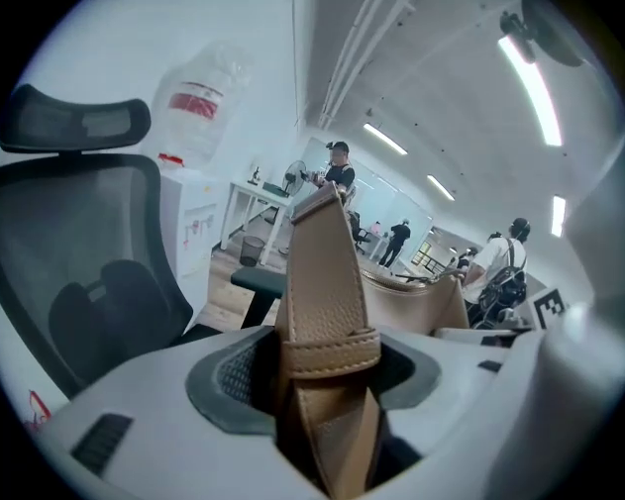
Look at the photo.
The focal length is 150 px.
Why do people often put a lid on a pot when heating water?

A lid keeps the heat in, so the water boils faster.

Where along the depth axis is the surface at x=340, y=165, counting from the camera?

1.63 m

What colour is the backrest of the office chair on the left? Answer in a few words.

Dark grey or black.

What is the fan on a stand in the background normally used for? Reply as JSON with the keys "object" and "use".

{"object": "fan", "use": "moving air to cool people or a room"}

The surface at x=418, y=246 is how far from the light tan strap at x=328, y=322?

6.26 m

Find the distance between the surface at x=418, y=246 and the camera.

4.91 m

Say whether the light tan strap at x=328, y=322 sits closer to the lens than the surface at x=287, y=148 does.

yes

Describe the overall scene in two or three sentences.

A wide-angle, tilted view shows a bright indoor room with pale walls, long ceiling lights and several people in the background. A leather strap and part of a bag are close to the camera, held at the gripper. An office chair and a water dispenser stand on the left.

